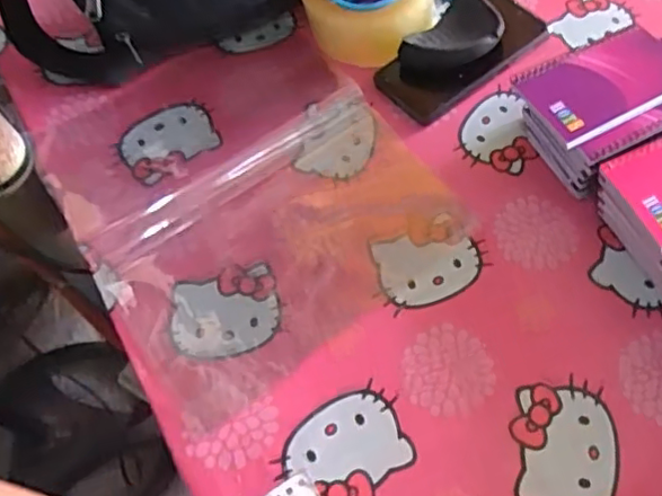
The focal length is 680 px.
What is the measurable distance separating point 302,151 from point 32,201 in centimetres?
23.6

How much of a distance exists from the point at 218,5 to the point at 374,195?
235 millimetres

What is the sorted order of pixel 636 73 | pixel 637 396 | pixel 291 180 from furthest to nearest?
1. pixel 291 180
2. pixel 636 73
3. pixel 637 396

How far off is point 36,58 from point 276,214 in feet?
0.952

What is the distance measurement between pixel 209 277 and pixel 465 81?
273 millimetres

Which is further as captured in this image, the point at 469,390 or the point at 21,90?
the point at 21,90

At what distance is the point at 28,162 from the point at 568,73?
454 mm

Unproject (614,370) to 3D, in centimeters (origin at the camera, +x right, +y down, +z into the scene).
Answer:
(19.8, 8.7, 45.1)

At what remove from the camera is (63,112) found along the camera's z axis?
2.217 feet

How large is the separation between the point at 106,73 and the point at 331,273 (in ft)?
0.976

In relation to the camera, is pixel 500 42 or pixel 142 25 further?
pixel 142 25

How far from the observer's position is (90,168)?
0.664 meters

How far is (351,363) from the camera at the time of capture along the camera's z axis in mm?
499

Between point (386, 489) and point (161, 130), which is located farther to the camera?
point (161, 130)

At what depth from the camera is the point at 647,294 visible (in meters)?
0.472

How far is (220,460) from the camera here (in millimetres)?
486

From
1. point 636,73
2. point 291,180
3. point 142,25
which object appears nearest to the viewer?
point 636,73

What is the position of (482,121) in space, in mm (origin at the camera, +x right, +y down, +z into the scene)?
(133, -112, 580)

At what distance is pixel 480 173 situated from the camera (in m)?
0.558

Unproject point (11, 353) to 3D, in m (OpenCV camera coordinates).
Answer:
(-0.585, 0.197, 1.480)

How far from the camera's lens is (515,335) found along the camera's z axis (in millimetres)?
480

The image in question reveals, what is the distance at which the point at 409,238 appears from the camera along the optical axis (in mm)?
538

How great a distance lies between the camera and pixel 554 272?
49.9 cm
